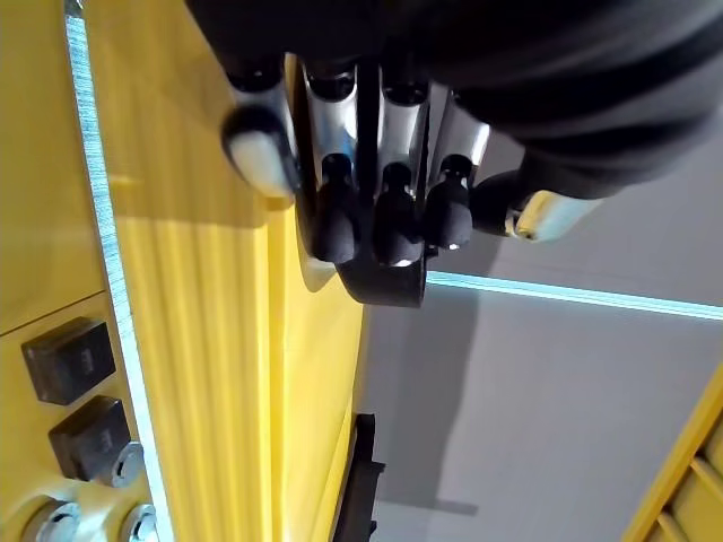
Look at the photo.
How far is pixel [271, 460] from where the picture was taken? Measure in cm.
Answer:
approximately 21.7 cm
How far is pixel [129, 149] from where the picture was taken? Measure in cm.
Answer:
approximately 10.0 cm
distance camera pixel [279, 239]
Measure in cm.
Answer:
approximately 11.3 cm
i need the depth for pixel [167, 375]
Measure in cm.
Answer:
approximately 18.8 cm
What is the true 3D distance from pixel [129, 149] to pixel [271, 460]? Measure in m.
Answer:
approximately 0.185 m
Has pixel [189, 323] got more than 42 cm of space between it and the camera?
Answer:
no
